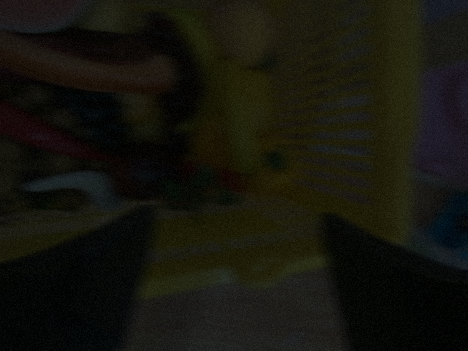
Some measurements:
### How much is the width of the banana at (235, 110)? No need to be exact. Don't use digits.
three centimetres

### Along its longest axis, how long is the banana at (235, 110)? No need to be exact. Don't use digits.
fourteen centimetres

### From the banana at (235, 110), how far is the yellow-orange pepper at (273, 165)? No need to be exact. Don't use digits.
eight centimetres

